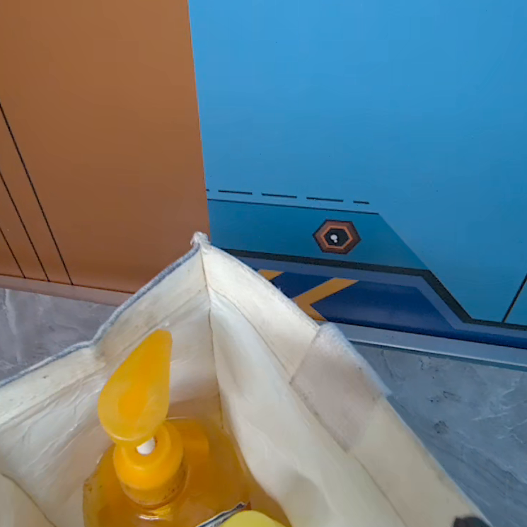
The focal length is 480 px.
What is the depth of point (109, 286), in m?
0.63
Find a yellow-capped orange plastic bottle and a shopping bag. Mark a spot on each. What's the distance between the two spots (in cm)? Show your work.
Yellow-capped orange plastic bottle: at (166, 484), depth ≈ 23.0 cm
Shopping bag: at (1, 452), depth ≈ 23.1 cm
Gap across the image ≈ 8.2 cm
Depth gap = 23.1 − 23.0 = 0.1 cm
Total distance = √(gap across the image² + depth gap²) = √(8.2² + 0.1²) = 8.2 cm
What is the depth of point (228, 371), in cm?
26.4
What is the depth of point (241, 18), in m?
0.37
